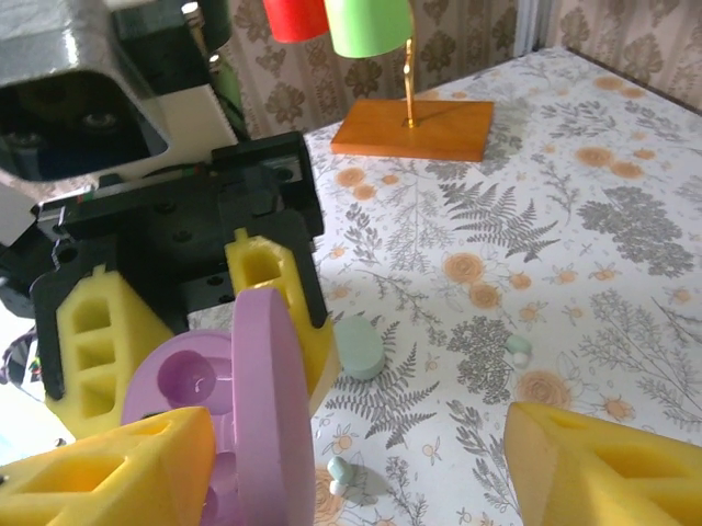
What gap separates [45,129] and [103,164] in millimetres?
14

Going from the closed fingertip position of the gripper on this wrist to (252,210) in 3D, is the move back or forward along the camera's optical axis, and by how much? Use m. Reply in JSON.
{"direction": "forward", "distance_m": 0.044}

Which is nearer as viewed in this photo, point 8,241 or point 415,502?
point 415,502

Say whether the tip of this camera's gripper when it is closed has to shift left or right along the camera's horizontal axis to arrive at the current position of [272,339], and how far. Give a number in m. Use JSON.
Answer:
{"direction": "left", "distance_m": 0.018}

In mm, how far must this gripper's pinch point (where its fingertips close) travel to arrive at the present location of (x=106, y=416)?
74

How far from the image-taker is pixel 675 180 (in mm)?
475

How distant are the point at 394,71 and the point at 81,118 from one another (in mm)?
731

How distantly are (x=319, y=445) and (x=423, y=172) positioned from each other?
361 millimetres

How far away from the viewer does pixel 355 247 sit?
1.622 feet

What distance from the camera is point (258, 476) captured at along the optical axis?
0.076 m

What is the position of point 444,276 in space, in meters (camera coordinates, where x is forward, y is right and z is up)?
(0.444, 0.094, -0.015)

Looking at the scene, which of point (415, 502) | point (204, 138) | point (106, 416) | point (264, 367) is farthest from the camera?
point (415, 502)

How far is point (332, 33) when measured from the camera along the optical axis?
430 millimetres

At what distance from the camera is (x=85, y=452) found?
0.071 m

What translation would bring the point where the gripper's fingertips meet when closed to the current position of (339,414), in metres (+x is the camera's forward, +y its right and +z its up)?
(0.273, -0.014, -0.095)

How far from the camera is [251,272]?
13.4 centimetres

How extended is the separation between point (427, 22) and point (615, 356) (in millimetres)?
602

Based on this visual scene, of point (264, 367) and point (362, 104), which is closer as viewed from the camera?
point (264, 367)

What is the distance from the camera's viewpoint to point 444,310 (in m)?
0.417

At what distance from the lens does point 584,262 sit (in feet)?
1.393

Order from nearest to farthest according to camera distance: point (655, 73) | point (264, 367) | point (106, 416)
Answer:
point (264, 367)
point (106, 416)
point (655, 73)

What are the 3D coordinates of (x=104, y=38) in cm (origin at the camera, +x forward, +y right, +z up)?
(9.0, -5.3, 4.8)

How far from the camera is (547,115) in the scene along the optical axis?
23.44 inches

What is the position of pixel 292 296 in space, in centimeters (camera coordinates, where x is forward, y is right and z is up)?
(13.0, -1.9, -1.0)

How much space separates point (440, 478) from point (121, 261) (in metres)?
0.283

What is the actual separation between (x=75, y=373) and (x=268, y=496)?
0.079 m

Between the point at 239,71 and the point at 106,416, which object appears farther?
the point at 239,71
